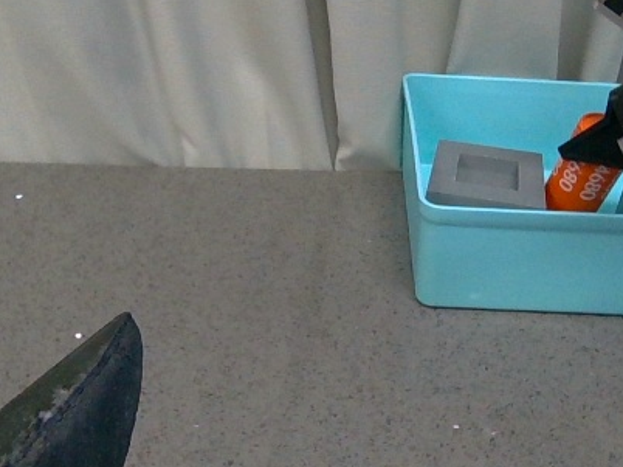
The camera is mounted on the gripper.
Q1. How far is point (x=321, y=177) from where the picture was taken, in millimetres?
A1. about 650 millimeters

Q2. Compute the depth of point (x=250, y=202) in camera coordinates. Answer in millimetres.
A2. about 611 millimeters

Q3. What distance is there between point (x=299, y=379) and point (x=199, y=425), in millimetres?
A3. about 74 millimeters

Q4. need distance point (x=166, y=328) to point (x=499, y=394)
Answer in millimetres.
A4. about 246 millimeters

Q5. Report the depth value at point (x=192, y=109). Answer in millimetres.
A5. about 631 millimeters

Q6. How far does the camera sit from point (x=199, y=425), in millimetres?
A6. about 400 millimeters

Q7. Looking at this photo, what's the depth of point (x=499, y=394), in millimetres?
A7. about 420 millimeters

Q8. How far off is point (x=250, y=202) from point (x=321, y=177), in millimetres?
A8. about 85 millimeters

